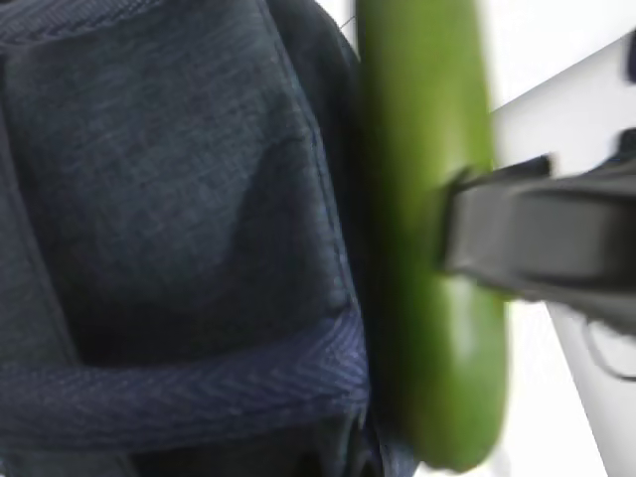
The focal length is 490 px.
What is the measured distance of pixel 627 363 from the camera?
0.75 meters

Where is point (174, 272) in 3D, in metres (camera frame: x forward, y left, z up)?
(0.120, 0.035, -0.012)

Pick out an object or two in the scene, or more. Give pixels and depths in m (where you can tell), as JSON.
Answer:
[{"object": "bag fabric", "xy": [170, 199], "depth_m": 0.119}, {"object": "cucumber", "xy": [427, 149]}]

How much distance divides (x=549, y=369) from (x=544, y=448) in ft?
0.48

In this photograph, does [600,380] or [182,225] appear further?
[600,380]

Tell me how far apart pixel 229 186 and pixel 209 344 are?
0.04 m

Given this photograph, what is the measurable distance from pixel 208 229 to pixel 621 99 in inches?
33.40

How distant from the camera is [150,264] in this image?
0.394ft

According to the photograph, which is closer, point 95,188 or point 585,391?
point 95,188

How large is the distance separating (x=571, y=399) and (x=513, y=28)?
1.855 feet

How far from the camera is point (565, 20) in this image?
72.3cm

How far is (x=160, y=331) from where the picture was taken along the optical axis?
4.83 inches

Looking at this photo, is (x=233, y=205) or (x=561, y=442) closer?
(x=233, y=205)

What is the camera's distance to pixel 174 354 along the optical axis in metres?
0.12

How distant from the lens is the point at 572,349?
2.615 feet

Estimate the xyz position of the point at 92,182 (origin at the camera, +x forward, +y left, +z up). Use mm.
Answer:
(120, 55, 10)

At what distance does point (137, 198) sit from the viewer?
0.12 m

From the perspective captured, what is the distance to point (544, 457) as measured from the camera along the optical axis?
2.042 feet
